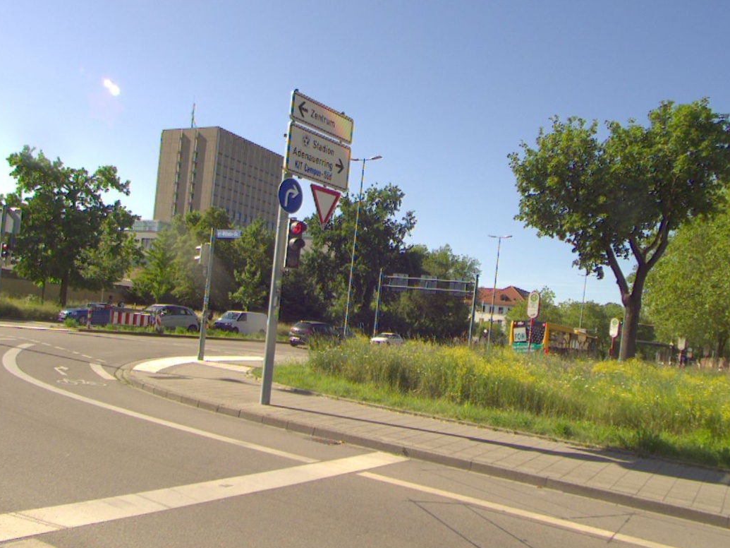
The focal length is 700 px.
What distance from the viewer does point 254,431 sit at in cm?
992

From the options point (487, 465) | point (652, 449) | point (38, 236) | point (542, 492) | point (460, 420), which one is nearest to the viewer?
point (542, 492)

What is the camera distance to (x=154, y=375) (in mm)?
15120

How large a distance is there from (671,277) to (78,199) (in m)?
47.0

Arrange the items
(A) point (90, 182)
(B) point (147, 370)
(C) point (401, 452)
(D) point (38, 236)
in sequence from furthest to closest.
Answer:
(A) point (90, 182)
(D) point (38, 236)
(B) point (147, 370)
(C) point (401, 452)

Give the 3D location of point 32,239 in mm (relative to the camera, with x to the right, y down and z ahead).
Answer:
(-23940, -2329, 49826)

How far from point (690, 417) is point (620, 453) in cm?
210

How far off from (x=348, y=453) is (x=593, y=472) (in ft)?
10.9

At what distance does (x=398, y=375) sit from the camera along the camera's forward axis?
49.3 feet

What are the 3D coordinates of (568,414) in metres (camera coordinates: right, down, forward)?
(3.85, 2.57, 13.13)

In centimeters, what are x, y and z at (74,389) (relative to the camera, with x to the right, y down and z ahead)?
(-513, 195, 1200)

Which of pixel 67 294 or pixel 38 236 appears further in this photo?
pixel 67 294

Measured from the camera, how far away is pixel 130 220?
5521 cm

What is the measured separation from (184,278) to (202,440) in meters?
62.2

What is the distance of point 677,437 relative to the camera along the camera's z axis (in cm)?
1165

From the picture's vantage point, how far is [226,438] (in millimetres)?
9125

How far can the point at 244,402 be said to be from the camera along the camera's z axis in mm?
12107

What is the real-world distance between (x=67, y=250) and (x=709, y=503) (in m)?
49.0

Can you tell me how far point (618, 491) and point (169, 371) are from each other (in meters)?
11.1

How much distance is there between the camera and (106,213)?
5526 centimetres

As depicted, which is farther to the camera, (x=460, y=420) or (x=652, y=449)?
(x=460, y=420)

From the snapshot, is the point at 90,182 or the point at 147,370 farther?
the point at 90,182

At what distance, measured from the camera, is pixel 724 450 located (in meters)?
10.9
